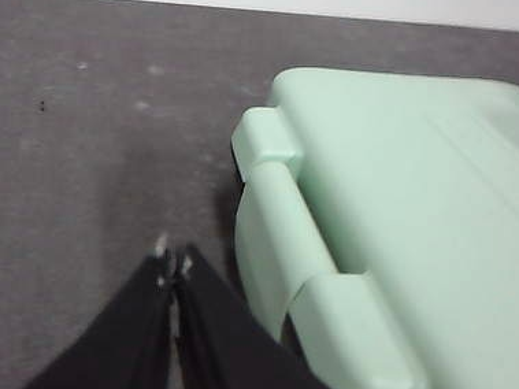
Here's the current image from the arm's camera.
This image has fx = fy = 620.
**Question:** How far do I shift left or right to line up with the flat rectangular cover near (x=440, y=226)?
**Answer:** To line the gripper up with the flat rectangular cover near (x=440, y=226), it needs to move 9.9 cm right.

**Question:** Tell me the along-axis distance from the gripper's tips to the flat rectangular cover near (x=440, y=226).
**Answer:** Measured along the approach axis, the fingertips are short of the flat rectangular cover near (x=440, y=226) by 9.0 cm.

